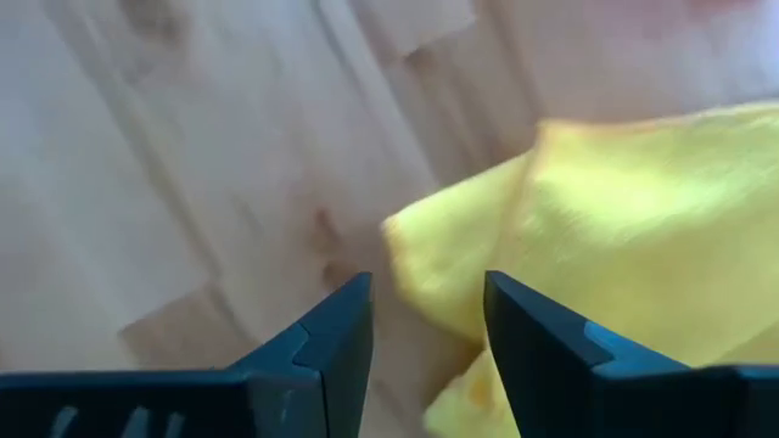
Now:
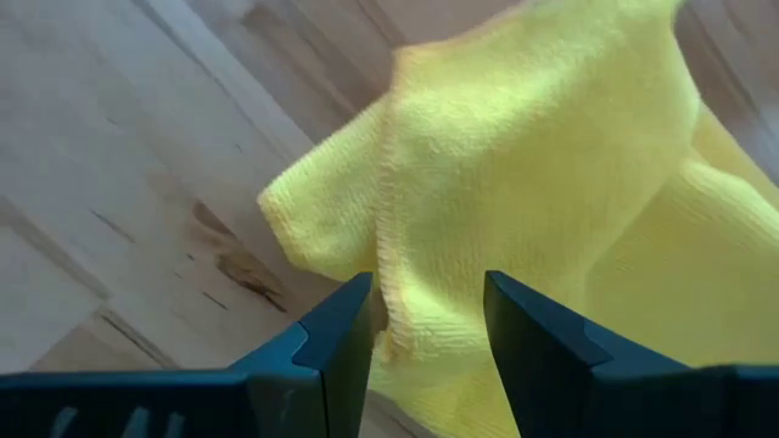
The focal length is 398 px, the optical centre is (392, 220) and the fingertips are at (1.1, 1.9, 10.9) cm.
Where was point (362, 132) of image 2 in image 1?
[492, 188]
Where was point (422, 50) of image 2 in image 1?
[570, 129]
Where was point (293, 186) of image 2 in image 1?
[417, 222]
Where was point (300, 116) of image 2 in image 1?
[433, 156]
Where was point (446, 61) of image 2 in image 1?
[592, 146]
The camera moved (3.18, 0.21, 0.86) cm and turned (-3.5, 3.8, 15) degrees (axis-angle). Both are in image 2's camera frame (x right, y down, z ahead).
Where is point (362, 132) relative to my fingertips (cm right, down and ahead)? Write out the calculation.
In image 1: (492, 188)
Lens distortion: small
Without the rotation = (492, 188) rotated by (3.5, -3.8, -15) degrees = (451, 143)
Parallax in x = 451 - 362 = 89 px
Pixels from centre = 451 - 392 = 59 px
Depth = (focal length * move right - pixels from centre * move ahead) / parallax = (398 * 3.18 - 59 * 0.86) / 89 = (1265.64 - 50.74) / 89 = 1214.9 / 89 = 13.7 cm
Right of the camera = (x - centre x) * depth / focal length = (362 - 392) * 13.7 / 398 = -1.0 cm
Down from the camera = (y - centre y) * depth / focal length = (132 - 220) * 13.7 / 398 = -3.0 cm
Offset = (right, down, depth) - fingertips = (-1.0, -3.0, 13.7) - (1.1, 1.9, 10.9) = (-2.1, -4.9, 2.8) cm
Would the fingertips close on that exact spot? no
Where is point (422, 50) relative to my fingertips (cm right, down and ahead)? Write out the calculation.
In image 1: (570, 129)
Lens distortion: small
Without the rotation = (570, 129) rotated by (3.5, -3.8, -15) degrees = (510, 66)
Parallax in x = 510 - 422 = 88 px
Pixels from centre = 510 - 392 = 118 px
Depth = (focal length * move right - pixels from centre * move ahead) / parallax = (398 * 3.18 - 118 * 0.86) / 88 = (1265.64 - 101.48) / 88 = 1164.16 / 88 = 13.2 cm
Right of the camera = (x - centre x) * depth / focal length = (422 - 392) * 13.2 / 398 = 1.0 cm
Down from the camera = (y - centre y) * depth / focal length = (50 - 220) * 13.2 / 398 = -5.6 cm
Offset = (right, down, depth) - fingertips = (1.0, -5.6, 13.2) - (1.1, 1.9, 10.9) = (-0.1, -7.5, 2.3) cm
Would the fingertips close on that exact spot? no
